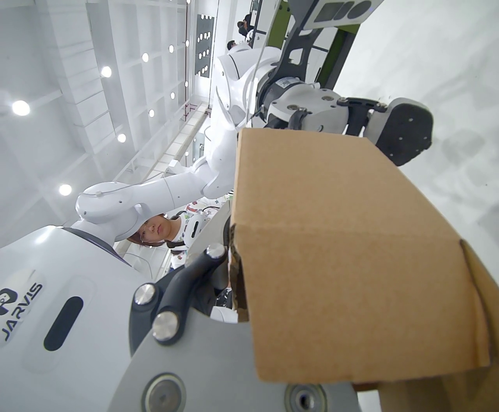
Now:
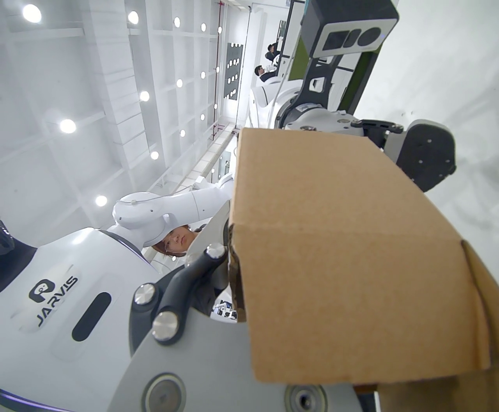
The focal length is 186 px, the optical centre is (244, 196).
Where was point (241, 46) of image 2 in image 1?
[212, 18]
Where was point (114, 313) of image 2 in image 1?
[89, 318]
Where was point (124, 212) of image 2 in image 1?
[89, 205]
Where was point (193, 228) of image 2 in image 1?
[169, 215]
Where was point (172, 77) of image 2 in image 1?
[137, 51]
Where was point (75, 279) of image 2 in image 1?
[40, 286]
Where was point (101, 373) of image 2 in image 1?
[82, 380]
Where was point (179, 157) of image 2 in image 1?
[149, 140]
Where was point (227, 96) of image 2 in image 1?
[199, 73]
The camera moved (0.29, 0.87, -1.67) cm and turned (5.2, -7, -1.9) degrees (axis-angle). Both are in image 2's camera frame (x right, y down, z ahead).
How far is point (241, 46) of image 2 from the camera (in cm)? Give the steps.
In image 1: (212, 18)
Lens distortion: too large to triangulate
Depth ≈ 592.7 cm
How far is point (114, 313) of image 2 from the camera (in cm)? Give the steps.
In image 1: (89, 318)
Lens distortion: too large to triangulate
Depth ≈ 27.2 cm
